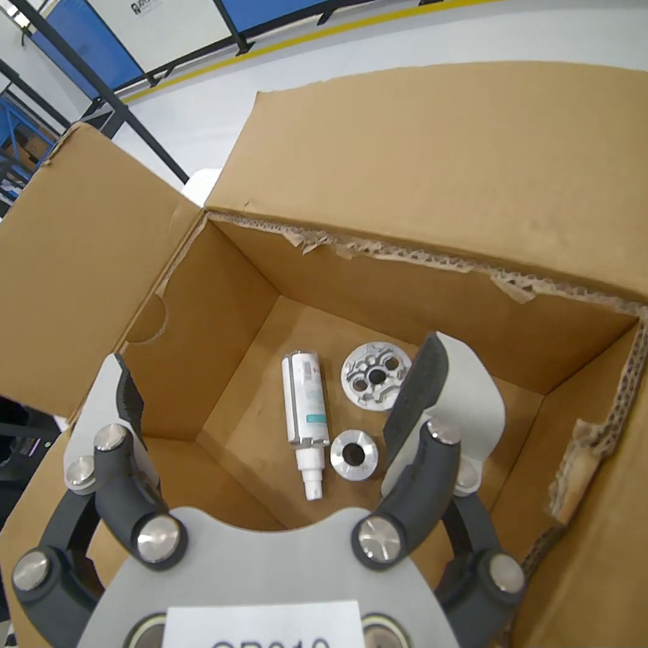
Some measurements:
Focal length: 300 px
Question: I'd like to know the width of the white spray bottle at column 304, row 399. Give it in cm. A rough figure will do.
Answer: 4 cm

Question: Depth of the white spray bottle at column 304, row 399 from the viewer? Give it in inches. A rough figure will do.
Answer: 11 in

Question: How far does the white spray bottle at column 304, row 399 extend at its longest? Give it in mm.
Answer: 135 mm

